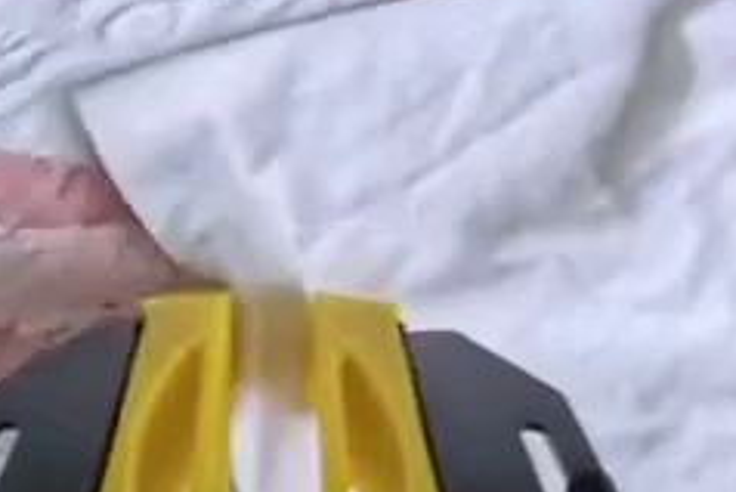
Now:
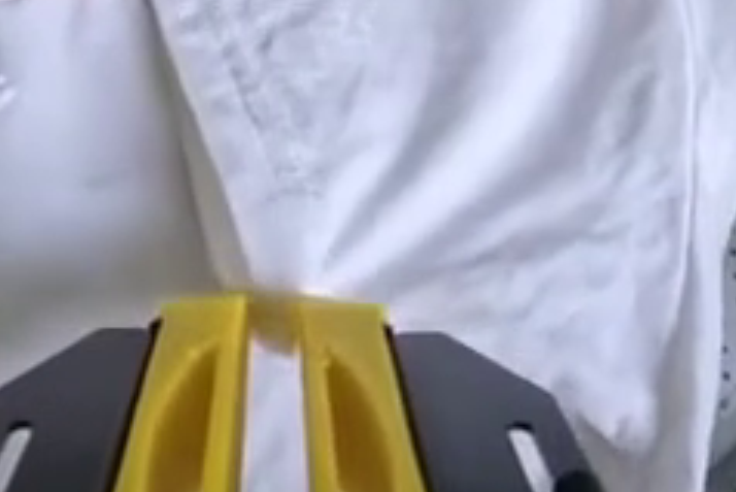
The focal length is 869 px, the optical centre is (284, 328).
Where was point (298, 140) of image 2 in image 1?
out of view
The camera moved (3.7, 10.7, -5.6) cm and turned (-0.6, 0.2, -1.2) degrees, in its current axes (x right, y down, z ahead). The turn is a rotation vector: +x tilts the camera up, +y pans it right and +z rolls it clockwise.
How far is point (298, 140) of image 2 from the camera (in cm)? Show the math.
Match in image 1: out of view, so can't triangulate
Depth by eye ≈ 21.0 cm
